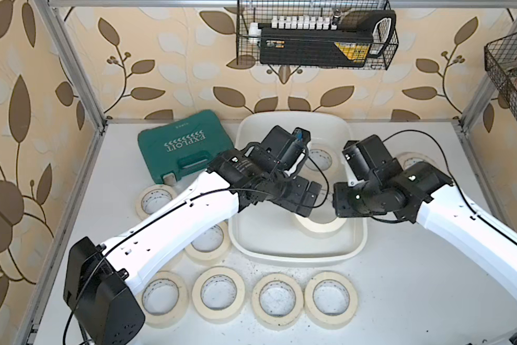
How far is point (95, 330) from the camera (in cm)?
45.8
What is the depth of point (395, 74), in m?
1.139
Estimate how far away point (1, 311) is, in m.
0.820
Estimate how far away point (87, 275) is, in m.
0.480
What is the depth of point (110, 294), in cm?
42.0
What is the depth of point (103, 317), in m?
0.432
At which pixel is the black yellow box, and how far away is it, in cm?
(359, 36), 85.0 cm
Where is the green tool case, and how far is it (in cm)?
(164, 148), 110.8 cm
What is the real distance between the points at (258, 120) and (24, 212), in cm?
64.1
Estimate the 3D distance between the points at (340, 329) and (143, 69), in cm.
85.9
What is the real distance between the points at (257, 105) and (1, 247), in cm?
76.9
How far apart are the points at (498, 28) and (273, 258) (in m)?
0.841
